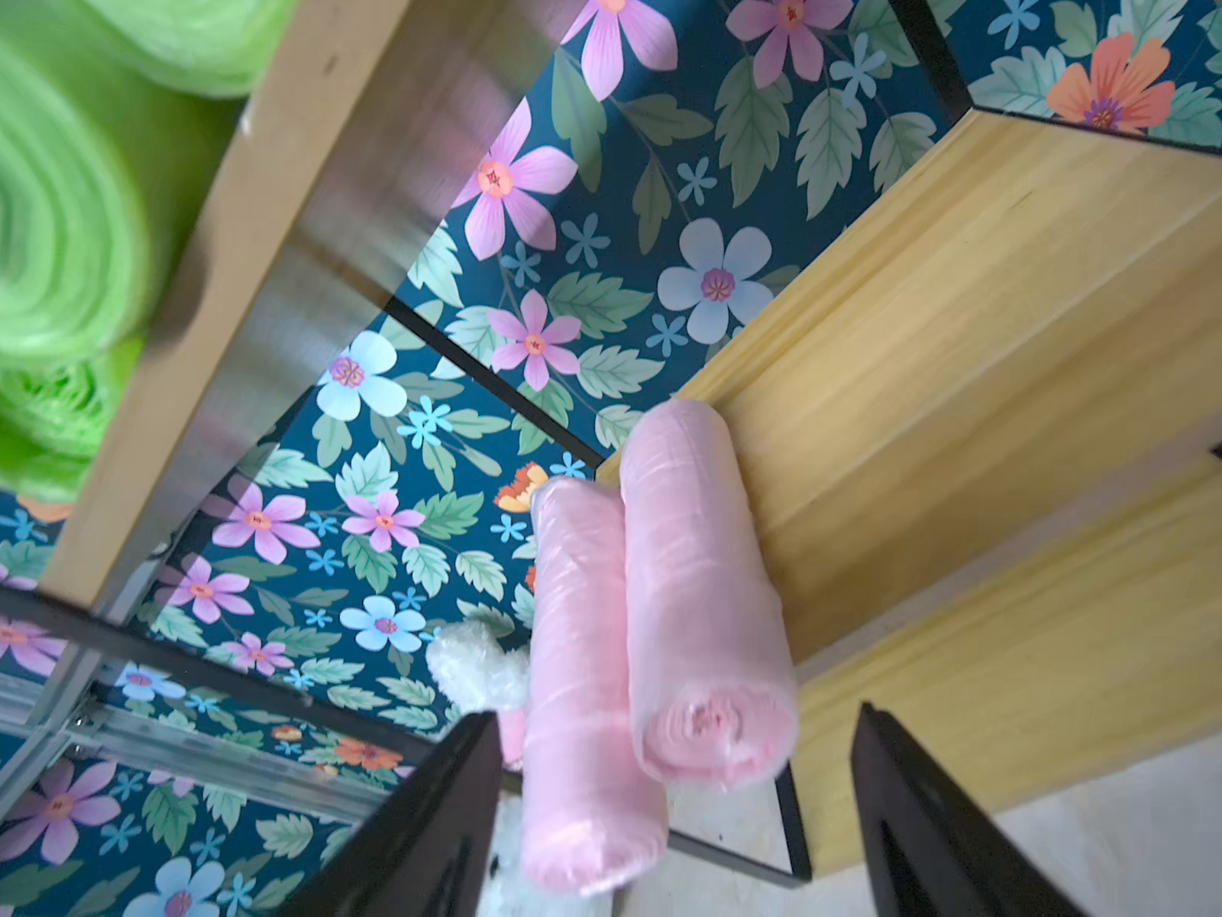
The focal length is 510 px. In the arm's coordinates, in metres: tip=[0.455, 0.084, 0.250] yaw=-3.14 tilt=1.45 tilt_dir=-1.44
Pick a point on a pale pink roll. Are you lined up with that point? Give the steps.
Pale pink roll: pixel (716, 692)
Spot straight below the gripper: (880, 844)
Error right in the picture ≈ -0.013 m
Error up in the picture ≈ 0.023 m
Picture right, in the arm's axes = (cos(yaw), sin(yaw)) = (cos(-3.14), sin(-3.14)) = (-1.000, -0.002)
Picture up, in the arm's axes = (-sin(yaw), cos(yaw)) = (0.002, -1.000)
Move = error right × picture right + error up × picture up = -0.013 × (-1.000, -0.002) + 0.023 × (0.002, -1.000) = (0.013, -0.023) m
Goal = tip + move = (0.455, 0.084) + (0.013, -0.023) = (0.468, 0.061) m
Distance to move = √(0.013² + (-0.023)²) = 0.026 m
Lined up (within 0.02 m)? 0.026 ≥ 0.02, so no
